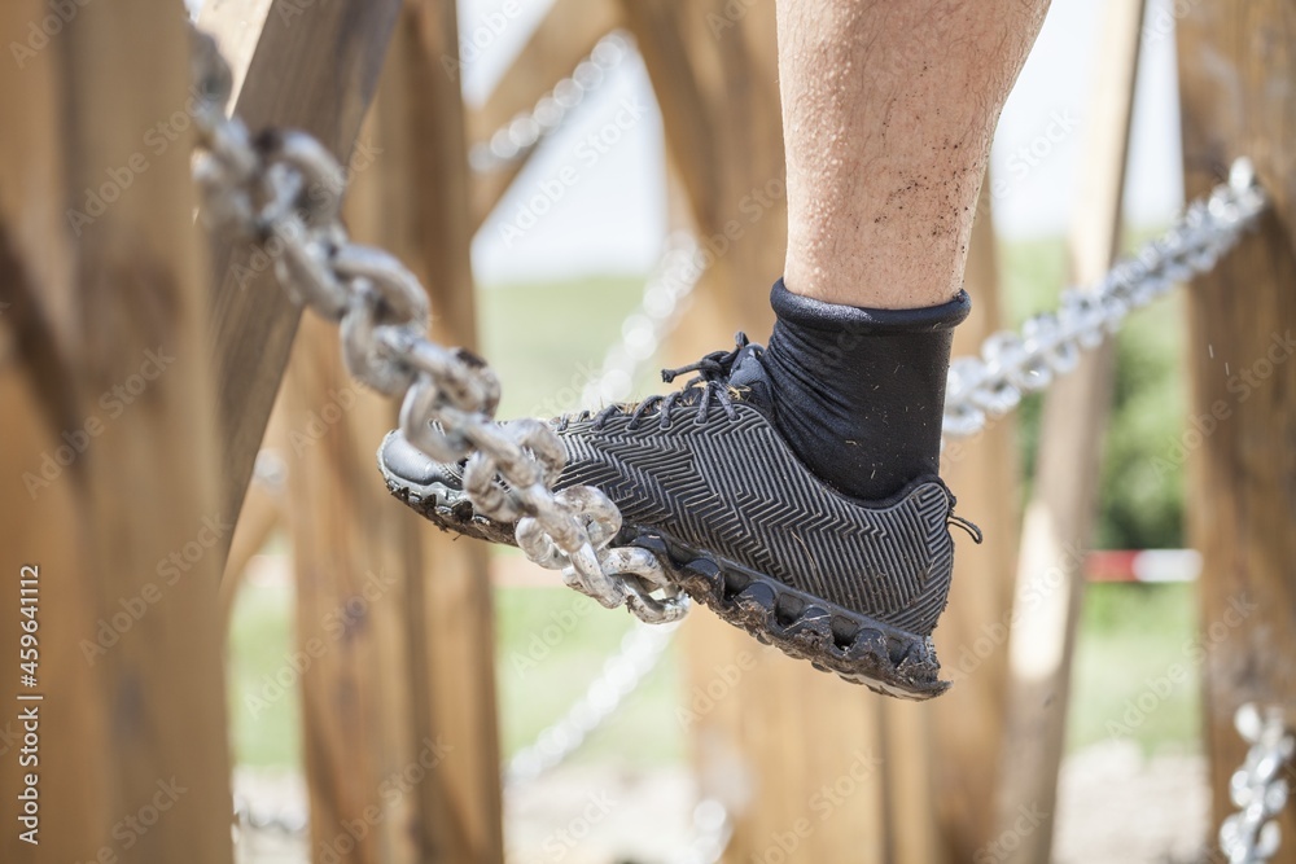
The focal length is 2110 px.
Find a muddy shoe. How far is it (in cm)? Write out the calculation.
Pixel: (748, 525)
Endpoints: (390, 435), (942, 602)
Apparent span = √((942 − 390)² + (602 − 435)²) = 577 px
True span ≈ 27.9 cm
Distance from the camera = focal length × true span / apparent span = 2110 × 27.9 / 577 = 102.0 cm
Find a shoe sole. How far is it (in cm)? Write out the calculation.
Pixel: (744, 604)
Endpoints: (386, 479), (946, 682)
Apparent span = √((946 − 386)² + (682 − 479)²) = 596 px
True span ≈ 28.4 cm
Distance from the camera = focal length × true span / apparent span = 2110 × 28.4 / 596 = 100.5 cm
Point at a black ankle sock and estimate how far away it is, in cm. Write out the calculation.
Pixel: (862, 387)
Endpoints: (782, 281), (903, 486)
Apparent span = √((903 − 782)² + (486 − 281)²) = 238 px
True span ≈ 11.6 cm
Distance from the camera = focal length × true span / apparent span = 2110 × 11.6 / 238 = 102.8 cm
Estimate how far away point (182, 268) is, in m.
0.753
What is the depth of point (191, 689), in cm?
75.2
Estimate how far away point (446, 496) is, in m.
0.989
